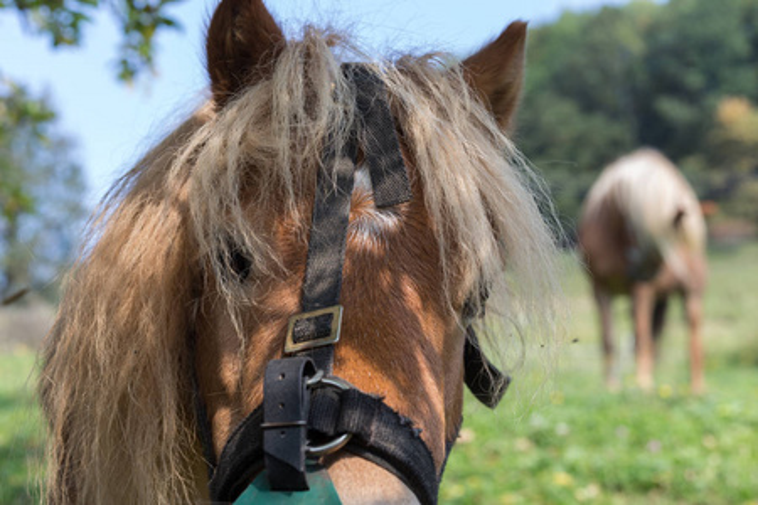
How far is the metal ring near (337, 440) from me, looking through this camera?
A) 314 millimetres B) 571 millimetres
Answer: B) 571 millimetres
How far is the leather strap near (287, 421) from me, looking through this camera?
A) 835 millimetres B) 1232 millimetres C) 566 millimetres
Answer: C) 566 millimetres
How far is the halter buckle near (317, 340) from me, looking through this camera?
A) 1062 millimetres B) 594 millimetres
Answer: B) 594 millimetres
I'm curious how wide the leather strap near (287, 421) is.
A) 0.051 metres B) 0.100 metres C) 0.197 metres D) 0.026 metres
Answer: D) 0.026 metres
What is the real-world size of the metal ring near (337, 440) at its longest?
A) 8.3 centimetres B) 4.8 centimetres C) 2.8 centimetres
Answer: B) 4.8 centimetres
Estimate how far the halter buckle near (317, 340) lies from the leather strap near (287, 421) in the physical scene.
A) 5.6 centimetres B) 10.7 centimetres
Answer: A) 5.6 centimetres
